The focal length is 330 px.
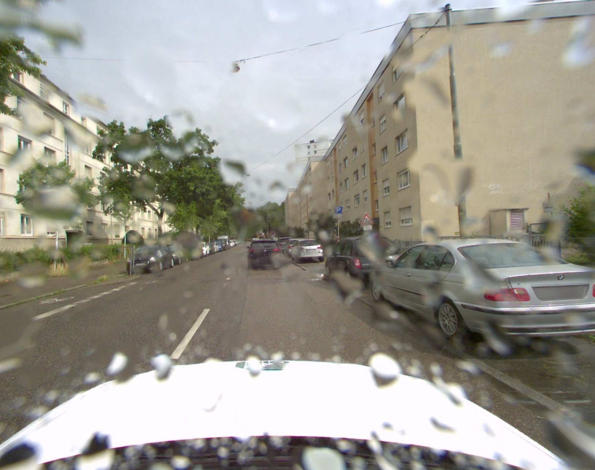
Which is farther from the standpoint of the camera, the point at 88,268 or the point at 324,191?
the point at 324,191

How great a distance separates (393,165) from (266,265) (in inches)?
646

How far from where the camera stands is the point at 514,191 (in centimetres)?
2343

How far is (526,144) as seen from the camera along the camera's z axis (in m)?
23.5

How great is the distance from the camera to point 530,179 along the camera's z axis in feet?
77.2

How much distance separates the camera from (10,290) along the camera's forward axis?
10361 mm

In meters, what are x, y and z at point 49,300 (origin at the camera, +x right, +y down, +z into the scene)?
(-6.89, 1.80, 8.34)

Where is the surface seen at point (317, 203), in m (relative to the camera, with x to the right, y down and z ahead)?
(3.27, -5.65, 60.29)

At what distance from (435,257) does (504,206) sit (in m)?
20.9

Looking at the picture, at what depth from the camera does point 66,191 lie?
53.3ft

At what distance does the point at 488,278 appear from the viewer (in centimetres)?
439

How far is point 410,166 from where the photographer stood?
2442cm

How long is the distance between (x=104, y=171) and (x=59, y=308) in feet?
102

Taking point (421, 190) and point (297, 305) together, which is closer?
point (297, 305)

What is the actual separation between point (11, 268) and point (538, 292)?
57.8 feet

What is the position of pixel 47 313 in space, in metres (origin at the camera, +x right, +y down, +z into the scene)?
(-5.41, 1.68, 6.48)

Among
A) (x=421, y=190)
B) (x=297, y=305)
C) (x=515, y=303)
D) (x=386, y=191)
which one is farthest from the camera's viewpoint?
(x=386, y=191)

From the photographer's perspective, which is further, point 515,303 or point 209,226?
point 209,226

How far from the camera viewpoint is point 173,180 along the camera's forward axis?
28.8 m

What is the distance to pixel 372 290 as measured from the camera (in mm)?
7867

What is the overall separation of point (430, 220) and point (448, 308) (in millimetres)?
19240

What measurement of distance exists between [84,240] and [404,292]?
116 feet

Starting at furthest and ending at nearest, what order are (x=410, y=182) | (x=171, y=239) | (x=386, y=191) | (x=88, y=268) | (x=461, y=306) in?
(x=171, y=239) > (x=386, y=191) > (x=410, y=182) > (x=88, y=268) > (x=461, y=306)
